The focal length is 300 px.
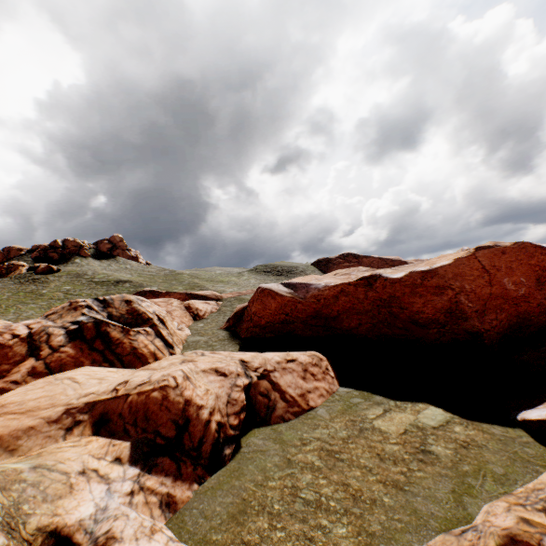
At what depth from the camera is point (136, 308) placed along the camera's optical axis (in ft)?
86.8

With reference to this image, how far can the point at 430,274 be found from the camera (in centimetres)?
2466

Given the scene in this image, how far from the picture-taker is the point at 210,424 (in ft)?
44.1

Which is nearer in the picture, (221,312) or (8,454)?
(8,454)

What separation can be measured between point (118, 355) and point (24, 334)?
6.03 m

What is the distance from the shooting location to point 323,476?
501 inches

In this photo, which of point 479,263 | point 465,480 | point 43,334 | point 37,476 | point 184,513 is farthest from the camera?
point 479,263

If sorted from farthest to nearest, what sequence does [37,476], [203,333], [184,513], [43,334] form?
1. [203,333]
2. [43,334]
3. [184,513]
4. [37,476]

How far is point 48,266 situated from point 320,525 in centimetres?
6643

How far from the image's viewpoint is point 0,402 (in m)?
14.7

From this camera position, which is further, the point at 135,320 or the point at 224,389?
the point at 135,320

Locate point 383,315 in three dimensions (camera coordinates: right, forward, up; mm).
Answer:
(10281, 27889, -4049)

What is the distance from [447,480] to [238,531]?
8888 mm

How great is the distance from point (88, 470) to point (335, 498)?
9.25 m

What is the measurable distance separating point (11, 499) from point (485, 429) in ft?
65.3

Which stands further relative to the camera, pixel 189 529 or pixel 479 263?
pixel 479 263

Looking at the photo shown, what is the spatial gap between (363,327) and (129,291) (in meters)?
41.5

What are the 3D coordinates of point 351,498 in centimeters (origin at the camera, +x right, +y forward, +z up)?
(310, 1166, -891)

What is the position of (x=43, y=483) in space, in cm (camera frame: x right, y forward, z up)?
(-691, 877, -634)

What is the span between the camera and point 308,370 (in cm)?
2049

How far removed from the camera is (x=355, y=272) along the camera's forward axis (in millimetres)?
37204

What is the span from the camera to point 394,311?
2719cm

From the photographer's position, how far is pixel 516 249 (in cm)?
2559
